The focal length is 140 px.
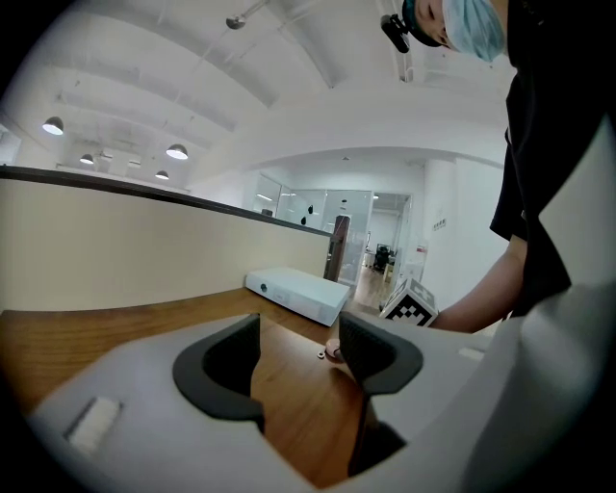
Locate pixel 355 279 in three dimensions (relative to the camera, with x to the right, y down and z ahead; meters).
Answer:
(1.275, 0.908, 3.411)

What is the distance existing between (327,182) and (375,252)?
2.322 m

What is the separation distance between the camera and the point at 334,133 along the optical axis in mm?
1714

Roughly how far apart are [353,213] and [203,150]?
4.715 metres

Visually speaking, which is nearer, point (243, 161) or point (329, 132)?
point (329, 132)

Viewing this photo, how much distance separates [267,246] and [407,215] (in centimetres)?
339.0

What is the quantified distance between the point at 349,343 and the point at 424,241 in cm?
289.4

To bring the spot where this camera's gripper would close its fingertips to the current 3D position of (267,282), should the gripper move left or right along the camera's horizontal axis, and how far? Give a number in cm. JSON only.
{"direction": "left", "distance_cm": 12.6}

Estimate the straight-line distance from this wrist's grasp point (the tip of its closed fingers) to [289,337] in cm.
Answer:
24.8

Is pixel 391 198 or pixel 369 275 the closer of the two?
pixel 391 198

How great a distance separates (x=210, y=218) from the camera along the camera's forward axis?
1.187 ft

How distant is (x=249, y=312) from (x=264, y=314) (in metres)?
0.040

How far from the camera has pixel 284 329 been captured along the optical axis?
0.320 m

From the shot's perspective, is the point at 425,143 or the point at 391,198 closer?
the point at 425,143

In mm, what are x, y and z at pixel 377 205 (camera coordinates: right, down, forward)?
(2035, -1036, 3687)

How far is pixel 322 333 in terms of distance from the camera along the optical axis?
327 millimetres

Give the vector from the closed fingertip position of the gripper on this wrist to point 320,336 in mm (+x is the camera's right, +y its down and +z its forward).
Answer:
(31, 173, 204)

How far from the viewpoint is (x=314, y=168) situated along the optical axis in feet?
12.543

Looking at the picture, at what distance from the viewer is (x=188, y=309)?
28.8cm

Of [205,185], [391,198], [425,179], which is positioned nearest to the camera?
[425,179]

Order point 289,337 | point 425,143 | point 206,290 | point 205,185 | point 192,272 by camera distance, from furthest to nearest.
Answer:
point 205,185 → point 425,143 → point 206,290 → point 192,272 → point 289,337

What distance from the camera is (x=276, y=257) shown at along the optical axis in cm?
63.8

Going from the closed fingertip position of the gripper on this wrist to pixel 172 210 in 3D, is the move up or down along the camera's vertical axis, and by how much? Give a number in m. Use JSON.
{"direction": "up", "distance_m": 0.131}

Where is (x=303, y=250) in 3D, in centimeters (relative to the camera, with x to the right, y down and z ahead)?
(-0.2, 4.5, 82.8)

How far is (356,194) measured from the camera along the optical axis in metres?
3.424

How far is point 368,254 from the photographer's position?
12.856 ft

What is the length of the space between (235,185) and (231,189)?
0.149 metres
